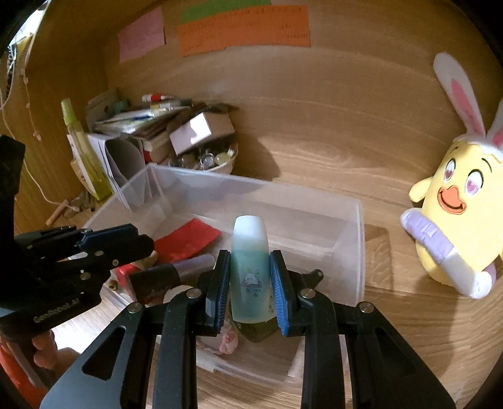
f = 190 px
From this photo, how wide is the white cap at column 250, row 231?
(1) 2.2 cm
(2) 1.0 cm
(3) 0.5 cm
1
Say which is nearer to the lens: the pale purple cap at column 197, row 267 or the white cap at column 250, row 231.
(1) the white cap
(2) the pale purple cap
1
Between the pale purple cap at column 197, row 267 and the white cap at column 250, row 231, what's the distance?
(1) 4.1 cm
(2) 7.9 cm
2
